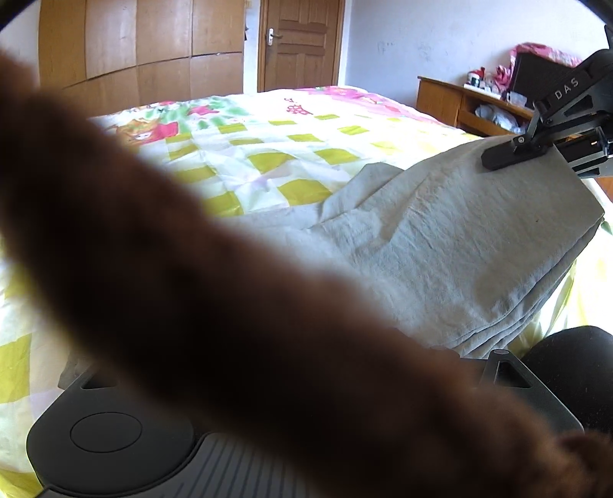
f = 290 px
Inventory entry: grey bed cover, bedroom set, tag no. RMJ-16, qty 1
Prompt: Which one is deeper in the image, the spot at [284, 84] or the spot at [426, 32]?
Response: The spot at [284, 84].

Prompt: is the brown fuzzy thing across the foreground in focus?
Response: no, it's very blurry

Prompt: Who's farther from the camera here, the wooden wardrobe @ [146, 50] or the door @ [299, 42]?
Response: The door.

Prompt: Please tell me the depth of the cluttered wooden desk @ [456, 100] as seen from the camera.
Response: 4.1 feet.

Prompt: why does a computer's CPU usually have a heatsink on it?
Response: It draws heat away from the chip so it doesn't overheat.

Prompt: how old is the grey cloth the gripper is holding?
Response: can't tell from a photo

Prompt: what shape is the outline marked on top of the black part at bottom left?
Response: round, like a circle or oval

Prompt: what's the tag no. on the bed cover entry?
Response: RMJ-16

